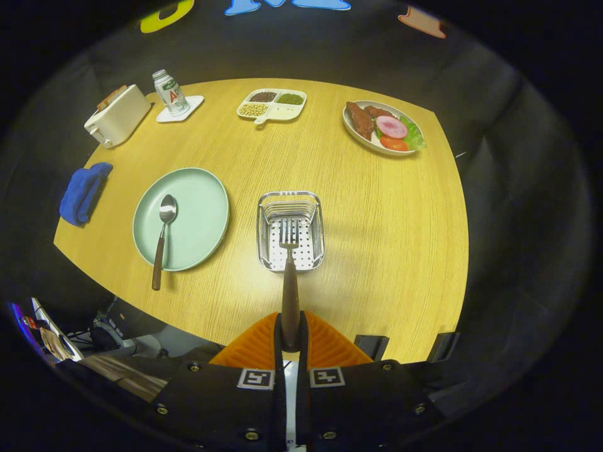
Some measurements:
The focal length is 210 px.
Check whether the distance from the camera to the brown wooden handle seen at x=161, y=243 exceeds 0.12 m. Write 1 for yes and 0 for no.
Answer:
1
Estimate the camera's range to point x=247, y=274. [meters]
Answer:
That's 0.305 m.
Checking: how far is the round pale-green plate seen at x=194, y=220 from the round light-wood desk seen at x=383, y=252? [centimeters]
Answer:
They're about 33.0 cm apart.
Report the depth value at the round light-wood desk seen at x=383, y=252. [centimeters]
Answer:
I'd say 31.9 cm.
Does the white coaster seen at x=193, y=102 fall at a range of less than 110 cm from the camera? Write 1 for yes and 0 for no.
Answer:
1
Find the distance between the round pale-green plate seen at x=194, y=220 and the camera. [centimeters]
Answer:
About 32.9 cm from the camera.
